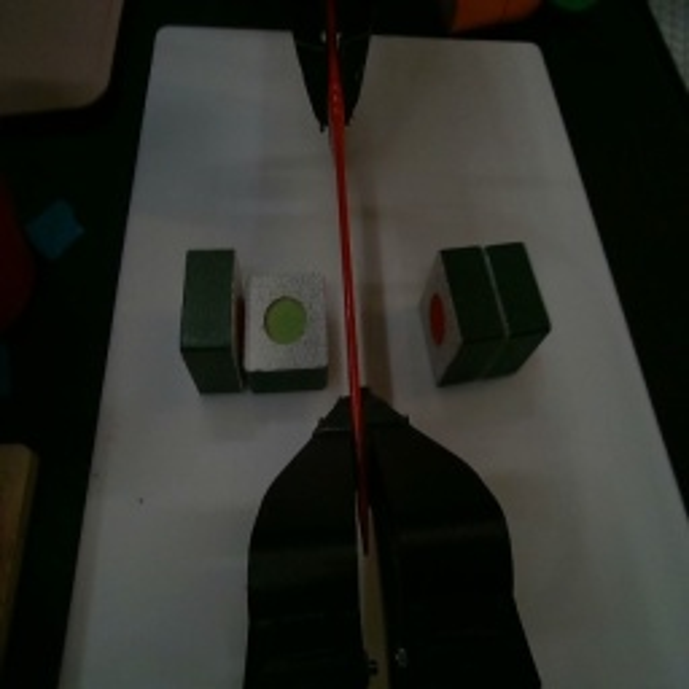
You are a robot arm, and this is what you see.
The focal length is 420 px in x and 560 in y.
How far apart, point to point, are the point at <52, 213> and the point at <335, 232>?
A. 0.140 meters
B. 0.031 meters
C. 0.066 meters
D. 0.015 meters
A
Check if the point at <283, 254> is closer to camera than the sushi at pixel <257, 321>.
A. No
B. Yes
A
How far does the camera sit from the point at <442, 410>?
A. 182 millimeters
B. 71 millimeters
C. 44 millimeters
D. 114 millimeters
A
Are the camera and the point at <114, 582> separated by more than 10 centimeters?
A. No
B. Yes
B
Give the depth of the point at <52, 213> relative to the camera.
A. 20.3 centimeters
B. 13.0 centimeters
A
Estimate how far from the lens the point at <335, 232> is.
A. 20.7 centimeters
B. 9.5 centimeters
A
